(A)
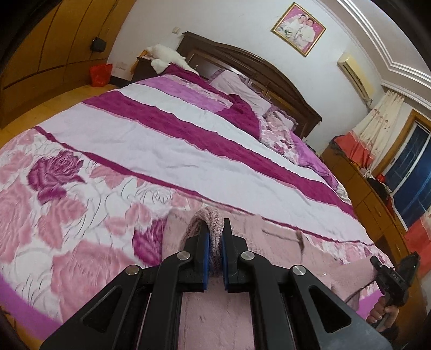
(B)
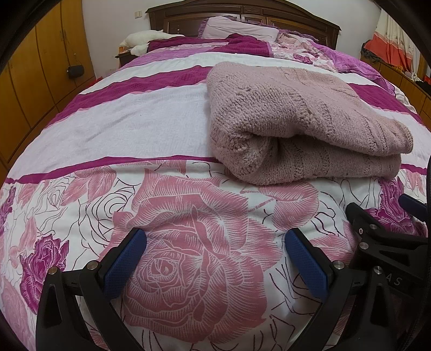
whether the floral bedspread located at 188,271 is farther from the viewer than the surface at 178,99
No

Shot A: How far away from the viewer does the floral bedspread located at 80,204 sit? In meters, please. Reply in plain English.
0.173 m.

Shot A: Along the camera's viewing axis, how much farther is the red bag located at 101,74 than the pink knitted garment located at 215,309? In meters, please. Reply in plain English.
1.171 m farther.

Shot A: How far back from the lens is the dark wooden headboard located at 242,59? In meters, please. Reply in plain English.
Approximately 1.482 m.

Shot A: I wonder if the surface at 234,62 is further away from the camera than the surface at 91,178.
Yes

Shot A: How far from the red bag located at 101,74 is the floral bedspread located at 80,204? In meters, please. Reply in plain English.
roughly 2.122 m

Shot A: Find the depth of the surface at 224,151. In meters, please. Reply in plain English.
I'd say 0.522 m.

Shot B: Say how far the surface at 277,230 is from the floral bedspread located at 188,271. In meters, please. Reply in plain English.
roughly 0.059 m

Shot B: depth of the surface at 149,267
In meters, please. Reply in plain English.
Close to 0.081 m.

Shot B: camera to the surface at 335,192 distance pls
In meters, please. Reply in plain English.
Roughly 0.109 m from the viewpoint.

